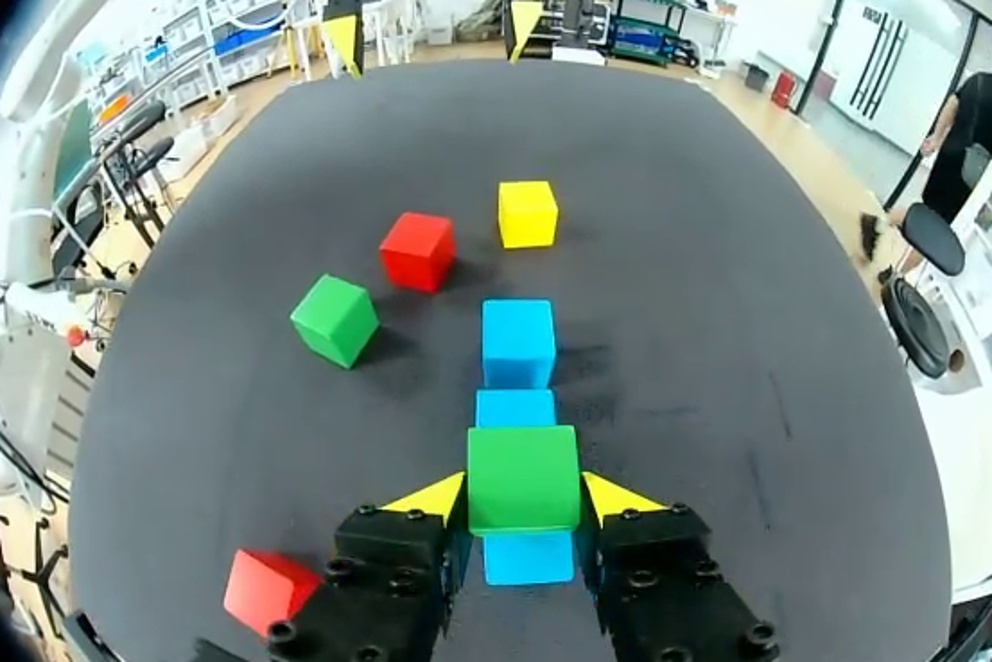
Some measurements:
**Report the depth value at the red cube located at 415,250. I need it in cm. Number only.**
18.1

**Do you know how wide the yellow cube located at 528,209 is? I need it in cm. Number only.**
3.3

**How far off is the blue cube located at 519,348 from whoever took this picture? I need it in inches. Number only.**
6.1

